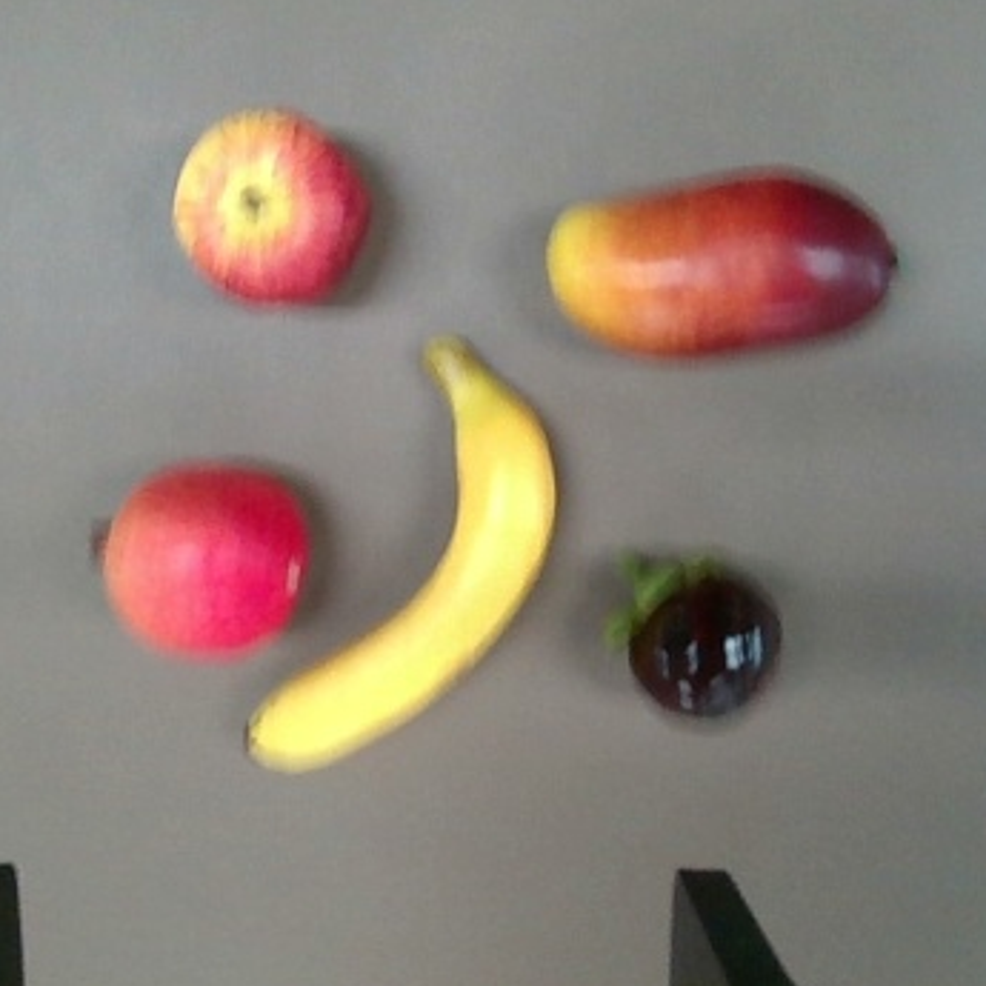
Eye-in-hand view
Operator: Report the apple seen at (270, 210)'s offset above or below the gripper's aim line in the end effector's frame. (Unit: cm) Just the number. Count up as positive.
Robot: 14.8
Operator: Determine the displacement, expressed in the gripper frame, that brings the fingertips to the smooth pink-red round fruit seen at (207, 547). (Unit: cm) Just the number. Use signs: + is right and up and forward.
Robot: [-6.8, 2.6, 25.4]
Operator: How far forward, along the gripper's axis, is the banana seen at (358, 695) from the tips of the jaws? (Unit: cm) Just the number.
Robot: 28.2
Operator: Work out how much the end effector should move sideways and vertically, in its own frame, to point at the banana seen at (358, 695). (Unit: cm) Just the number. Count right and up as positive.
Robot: [-1.3, -3.8]
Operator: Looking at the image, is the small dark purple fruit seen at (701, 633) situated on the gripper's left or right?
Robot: right
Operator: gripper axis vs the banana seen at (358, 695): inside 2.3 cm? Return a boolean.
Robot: False
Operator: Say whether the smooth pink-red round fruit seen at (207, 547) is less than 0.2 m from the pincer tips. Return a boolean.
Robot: False
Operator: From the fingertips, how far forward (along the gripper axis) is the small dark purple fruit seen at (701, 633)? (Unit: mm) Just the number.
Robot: 250
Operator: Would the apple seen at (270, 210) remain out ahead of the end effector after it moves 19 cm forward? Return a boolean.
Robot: True
